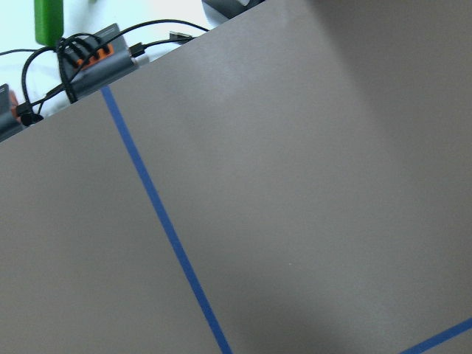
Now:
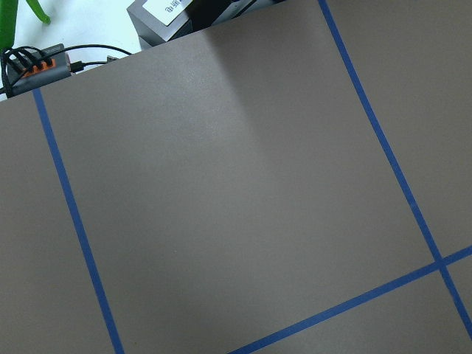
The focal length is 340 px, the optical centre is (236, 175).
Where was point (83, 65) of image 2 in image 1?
[144, 47]
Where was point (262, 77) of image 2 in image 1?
[380, 39]
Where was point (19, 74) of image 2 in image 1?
[76, 68]
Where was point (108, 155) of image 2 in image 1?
[200, 158]
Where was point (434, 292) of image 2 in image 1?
out of view
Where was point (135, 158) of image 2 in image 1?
[232, 160]
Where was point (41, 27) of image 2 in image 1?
[88, 6]
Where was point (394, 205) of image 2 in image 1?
out of view
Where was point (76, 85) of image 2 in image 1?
[149, 77]
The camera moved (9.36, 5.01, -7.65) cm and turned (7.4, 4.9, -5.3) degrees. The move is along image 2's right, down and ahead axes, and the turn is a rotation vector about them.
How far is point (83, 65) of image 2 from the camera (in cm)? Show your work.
Same point in image 1: (144, 47)
Lens distortion: small
Corrected for the turn = (144, 47) rotated by (-7.4, -4.9, 5.3) degrees = (127, 83)
Disparity in x = 127 - 83 = 44 px
Pixels from centre = 127 - 236 = -109 px
Depth = (focal length × move right - pixels from centre × move ahead) / disparity = (340 × 9.36 - (-109) × (-7.65)) / 44 = (3182.4 - 833.85) / 44 = 2348.55 / 44 = 53.4 cm
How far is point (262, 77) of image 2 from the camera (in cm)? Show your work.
Same point in image 1: (380, 39)
Lens distortion: small
Corrected for the turn = (380, 39) rotated by (-7.4, -4.9, 5.3) degrees = (351, 102)
Disparity in x = 351 - 262 = 89 px
Pixels from centre = 351 - 236 = 115 px
Depth = (focal length × move right - pixels from centre × move ahead) / disparity = (340 × 9.36 - 115 × (-7.65)) / 89 = (3182.4 - (-879.75)) / 89 = 4062.15 / 89 = 45.6 cm
